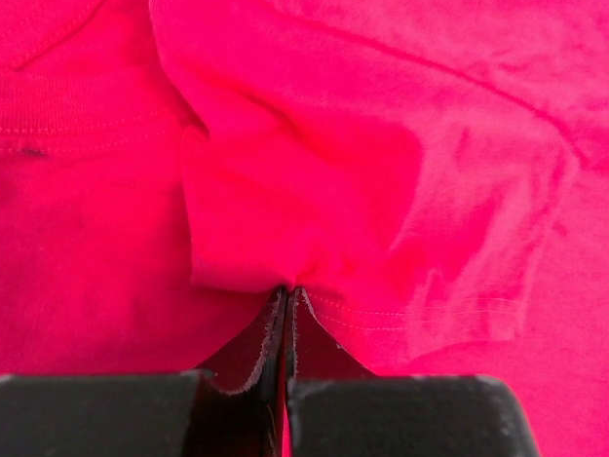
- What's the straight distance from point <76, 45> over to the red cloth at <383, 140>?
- The distance is about 11.4 centimetres.
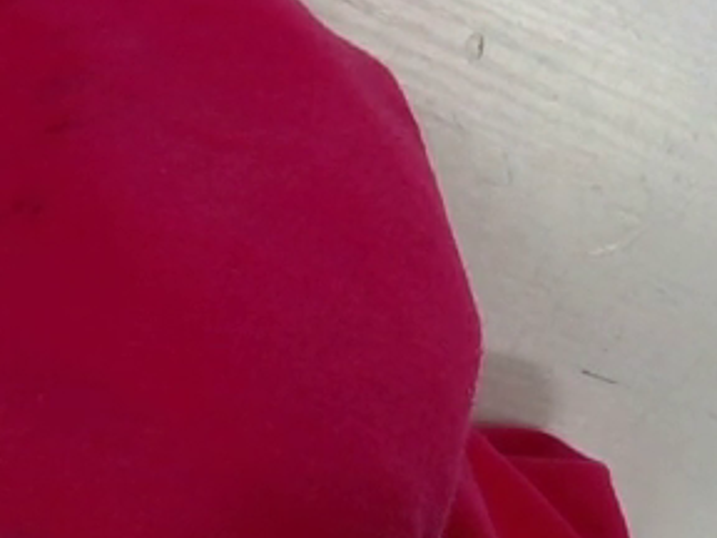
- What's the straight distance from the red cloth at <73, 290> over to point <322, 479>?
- The distance is about 5.7 centimetres.
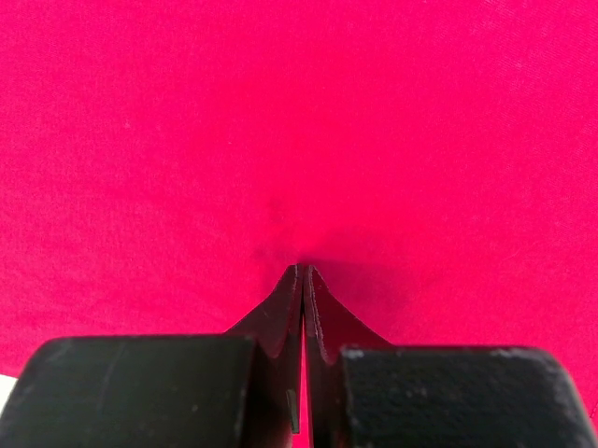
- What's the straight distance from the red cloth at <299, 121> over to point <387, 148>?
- The distance is about 3.4 centimetres.
